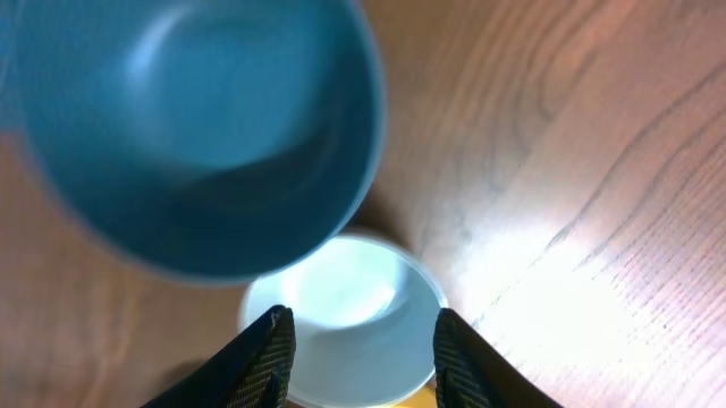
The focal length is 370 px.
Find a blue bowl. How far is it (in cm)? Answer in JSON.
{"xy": [202, 101], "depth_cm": 22.0}
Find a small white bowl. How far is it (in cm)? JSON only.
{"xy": [364, 296], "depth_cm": 25.6}
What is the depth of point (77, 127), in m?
0.187
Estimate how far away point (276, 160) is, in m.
0.230
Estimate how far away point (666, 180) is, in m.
0.223
